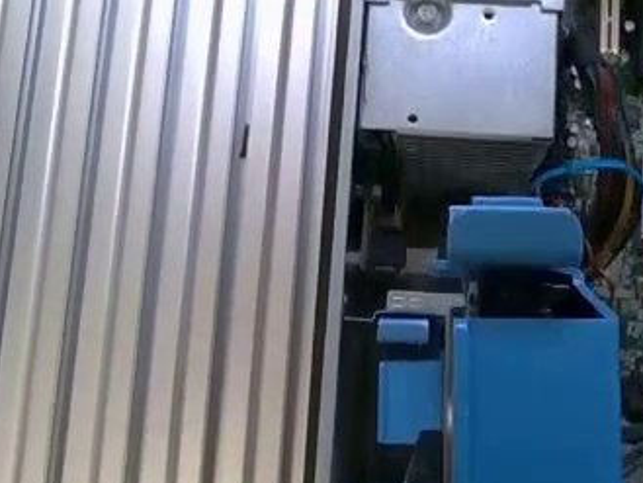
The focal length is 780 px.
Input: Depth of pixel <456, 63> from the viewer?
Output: 0.243m.
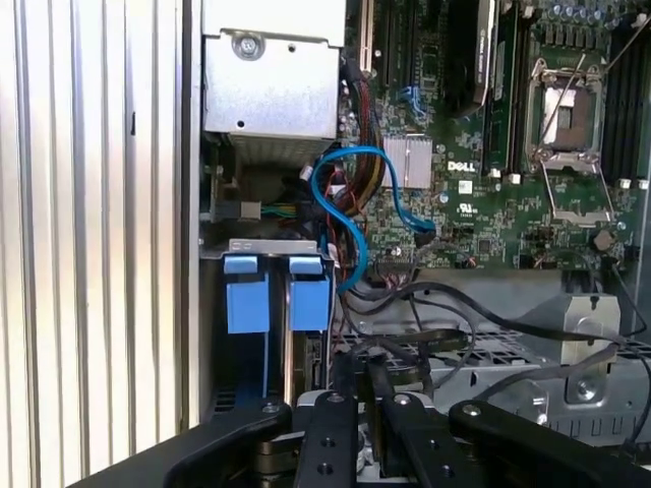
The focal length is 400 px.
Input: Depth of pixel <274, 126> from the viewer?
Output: 0.187m.
